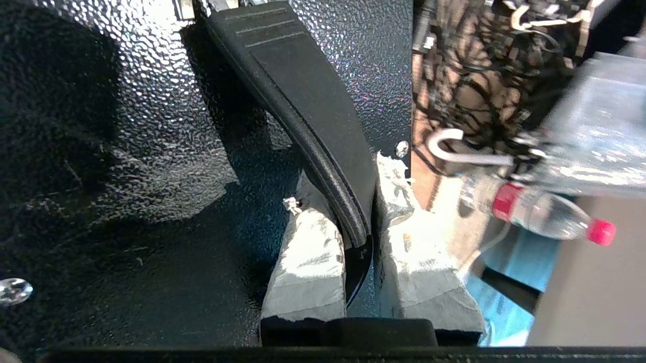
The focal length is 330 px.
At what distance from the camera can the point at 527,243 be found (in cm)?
87.9

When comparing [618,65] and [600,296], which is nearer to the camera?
[618,65]

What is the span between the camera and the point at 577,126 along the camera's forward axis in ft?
1.335

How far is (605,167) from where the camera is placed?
1.309ft

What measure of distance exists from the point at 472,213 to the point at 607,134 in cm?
35.4

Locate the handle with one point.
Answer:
[303,100]

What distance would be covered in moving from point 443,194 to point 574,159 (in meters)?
0.247

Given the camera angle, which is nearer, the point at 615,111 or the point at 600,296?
the point at 615,111

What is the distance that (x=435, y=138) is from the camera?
0.567m

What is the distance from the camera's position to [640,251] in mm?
500

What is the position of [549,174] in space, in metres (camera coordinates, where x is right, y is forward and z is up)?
(0.314, 0.438, 0.012)

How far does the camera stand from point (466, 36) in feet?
1.801

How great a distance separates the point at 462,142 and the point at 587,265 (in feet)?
0.983

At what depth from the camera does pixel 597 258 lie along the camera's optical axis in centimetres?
54.3

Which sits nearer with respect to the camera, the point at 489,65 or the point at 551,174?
the point at 551,174

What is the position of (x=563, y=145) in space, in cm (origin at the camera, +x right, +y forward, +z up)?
(31.7, 41.7, 4.8)

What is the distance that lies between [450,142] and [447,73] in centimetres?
12.4

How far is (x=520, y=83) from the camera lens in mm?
672
